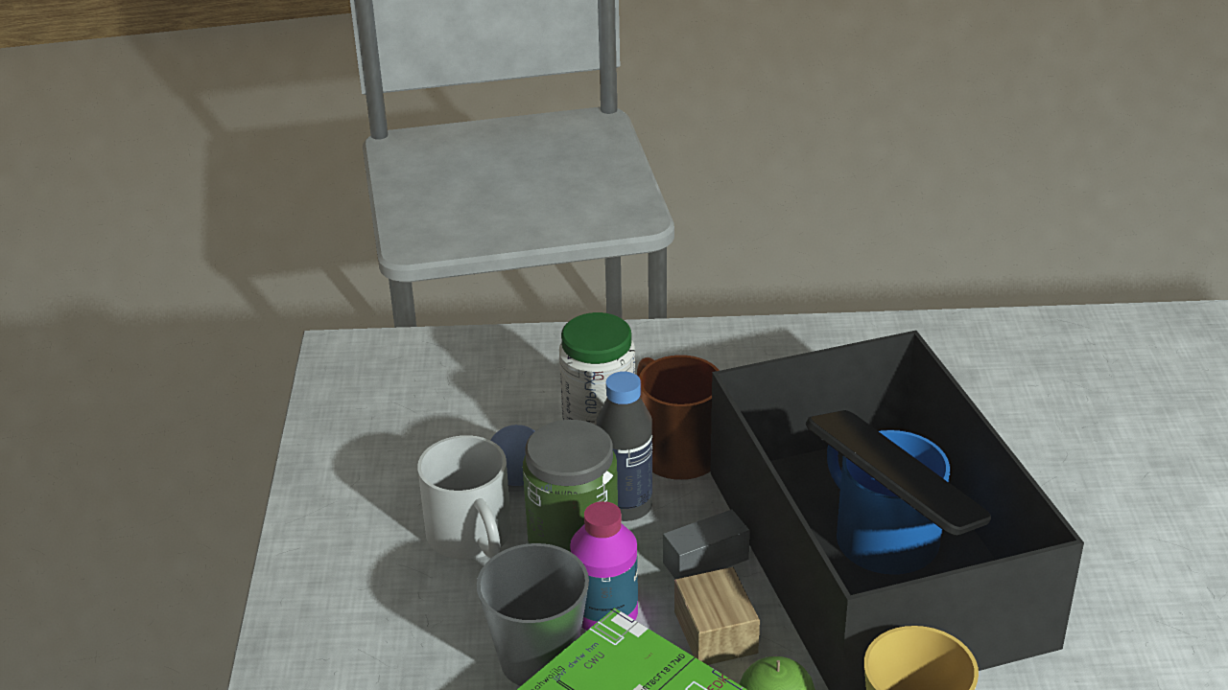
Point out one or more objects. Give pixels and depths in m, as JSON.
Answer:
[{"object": "block", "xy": [717, 616], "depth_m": 1.333}, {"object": "mug", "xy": [885, 519], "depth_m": 1.385}]

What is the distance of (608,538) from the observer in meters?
1.328

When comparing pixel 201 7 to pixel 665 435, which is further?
pixel 201 7

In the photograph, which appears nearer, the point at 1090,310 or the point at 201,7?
the point at 1090,310

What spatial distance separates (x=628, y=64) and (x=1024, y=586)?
8.940 ft

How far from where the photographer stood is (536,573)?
4.417ft

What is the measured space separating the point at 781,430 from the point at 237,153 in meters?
2.305

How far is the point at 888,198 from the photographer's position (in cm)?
334.9

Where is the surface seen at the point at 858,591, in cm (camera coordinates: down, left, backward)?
(21.2, -20.9, -140.5)

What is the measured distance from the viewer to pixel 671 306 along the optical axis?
3.057 meters

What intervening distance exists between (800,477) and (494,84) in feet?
7.949

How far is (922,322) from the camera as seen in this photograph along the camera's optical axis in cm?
172.6

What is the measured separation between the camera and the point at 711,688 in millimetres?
1249

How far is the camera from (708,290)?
3.095 m

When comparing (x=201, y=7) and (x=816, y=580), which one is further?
(x=201, y=7)

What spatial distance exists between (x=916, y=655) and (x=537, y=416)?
502 mm

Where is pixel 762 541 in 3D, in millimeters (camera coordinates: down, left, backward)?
(171, -128, -1419)

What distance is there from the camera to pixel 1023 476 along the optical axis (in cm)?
135.0
